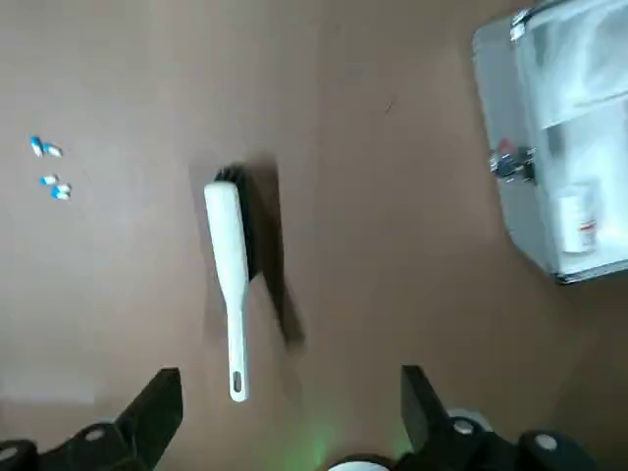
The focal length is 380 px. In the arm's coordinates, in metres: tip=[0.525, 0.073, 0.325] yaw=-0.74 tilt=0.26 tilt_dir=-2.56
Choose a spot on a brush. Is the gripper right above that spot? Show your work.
Brush: at (226, 193)
Spot straight below the gripper: (326, 185)
Gap right in the picture ≈ -0.109 m
Gap up in the picture ≈ 0.002 m
Picture right, in the arm's axes = (cos(yaw), sin(yaw)) = (cos(-0.74), sin(-0.74)) = (0.738, -0.674)
Picture up, in the arm's axes = (-sin(yaw), cos(yaw)) = (0.674, 0.738)
Move = gap right × picture right + gap up × picture up = -0.109 × (0.738, -0.674) + 0.002 × (0.674, 0.738) = (-0.079, 0.075) m
Target = tip + move = (0.525, 0.073) + (-0.079, 0.075) = (0.446, 0.148) m
Distance to move = √((-0.079)² + 0.075²) = 0.109 m
Lined up (within 0.02 m)? 0.109 ≥ 0.02, so no
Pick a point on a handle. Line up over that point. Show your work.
Handle: at (238, 372)
Spot straight below the gripper: (326, 185)
Gap right in the picture ≈ -0.103 m
Gap up in the picture ≈ -0.215 m
Picture right, in the arm's axes = (cos(yaw), sin(yaw)) = (cos(-0.74), sin(-0.74)) = (0.738, -0.674)
Picture up, in the arm's axes = (-sin(yaw), cos(yaw)) = (0.674, 0.738)
Move = gap right × picture right + gap up × picture up = -0.103 × (0.738, -0.674) + (-0.215) × (0.674, 0.738) = (-0.221, -0.089) m
Target = tip + move = (0.525, 0.073) + (-0.221, -0.089) = (0.304, -0.016) m
Distance to move = √((-0.221)² + (-0.089)²) = 0.238 m
Already lined up (within 0.02 m)? 0.238 ≥ 0.02, so no
